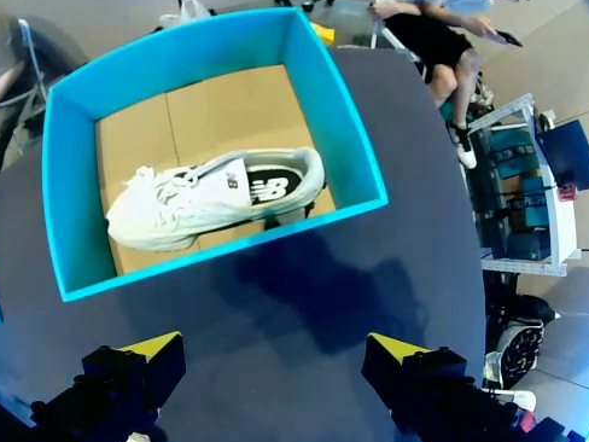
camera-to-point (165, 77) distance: 321 mm.
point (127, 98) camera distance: 318 mm.
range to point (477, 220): 1209 mm.
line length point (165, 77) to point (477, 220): 1561 mm.
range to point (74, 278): 206 mm.
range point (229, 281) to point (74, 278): 218 mm.
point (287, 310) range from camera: 362 mm.
